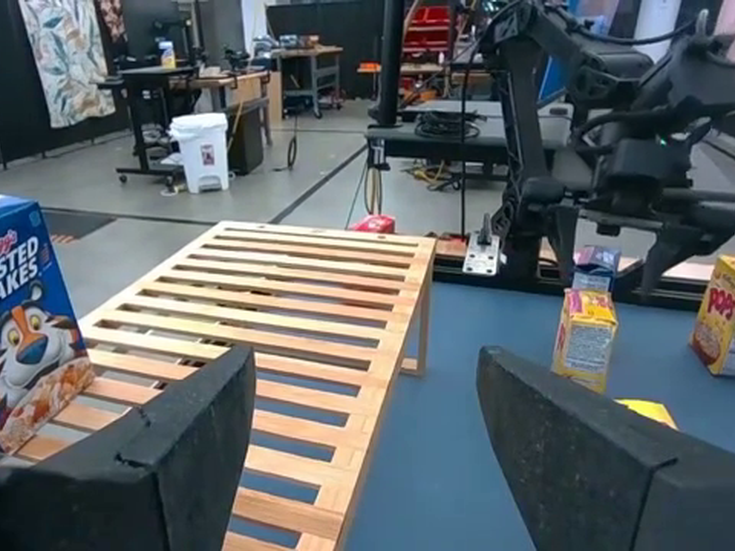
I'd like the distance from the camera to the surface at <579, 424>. 0.073 m from the camera.
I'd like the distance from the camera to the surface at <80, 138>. 5.368 m from the camera.
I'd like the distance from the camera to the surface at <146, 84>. 3.925 m from the camera.
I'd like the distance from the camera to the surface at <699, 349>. 0.639 m from the camera.
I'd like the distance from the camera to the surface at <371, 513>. 0.424 m from the camera.
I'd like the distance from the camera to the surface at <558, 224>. 0.513 m from the camera.
